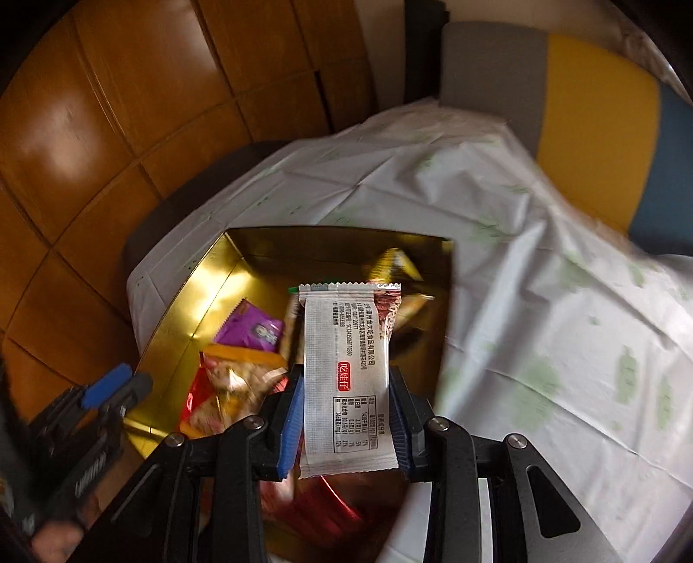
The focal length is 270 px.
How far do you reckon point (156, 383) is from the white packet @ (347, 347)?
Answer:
10.1 inches
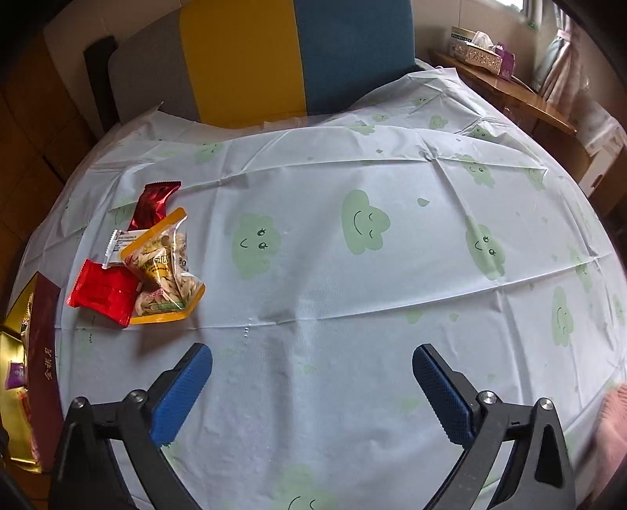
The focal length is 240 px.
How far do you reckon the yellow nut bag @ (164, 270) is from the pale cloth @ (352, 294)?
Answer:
6.1 inches
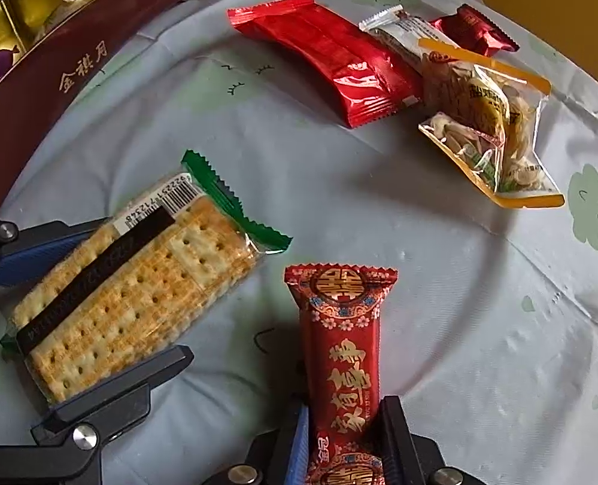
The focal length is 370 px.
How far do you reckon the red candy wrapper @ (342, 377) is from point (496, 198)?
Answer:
4.1 inches
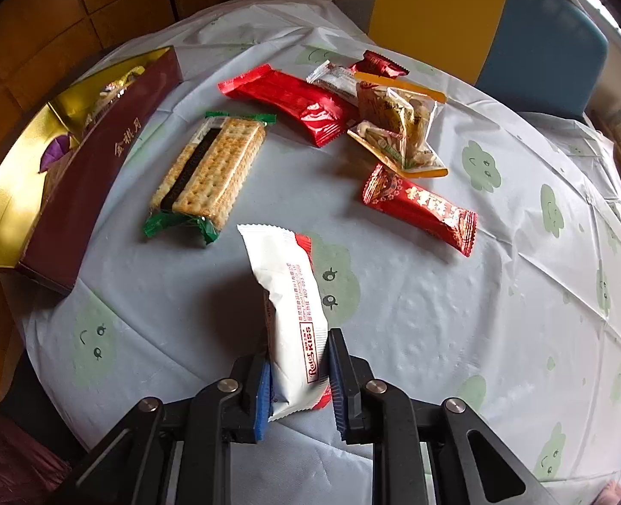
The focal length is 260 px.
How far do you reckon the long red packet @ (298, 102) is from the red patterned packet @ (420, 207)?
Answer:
5.0 inches
